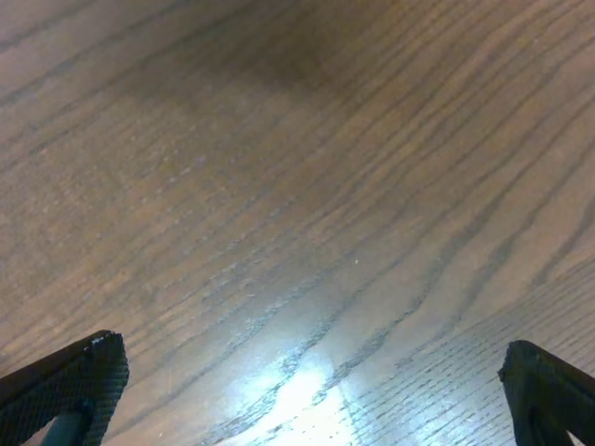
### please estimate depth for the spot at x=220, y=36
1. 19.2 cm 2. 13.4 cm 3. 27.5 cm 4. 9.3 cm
1. 19.2 cm

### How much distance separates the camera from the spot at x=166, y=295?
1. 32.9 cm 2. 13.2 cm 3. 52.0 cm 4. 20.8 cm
4. 20.8 cm

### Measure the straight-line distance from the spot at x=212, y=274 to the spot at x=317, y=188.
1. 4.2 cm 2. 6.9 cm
2. 6.9 cm

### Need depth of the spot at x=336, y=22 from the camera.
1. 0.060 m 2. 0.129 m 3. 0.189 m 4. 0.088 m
3. 0.189 m

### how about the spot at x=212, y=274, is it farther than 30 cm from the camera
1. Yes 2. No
2. No

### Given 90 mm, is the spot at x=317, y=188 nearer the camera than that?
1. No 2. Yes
1. No

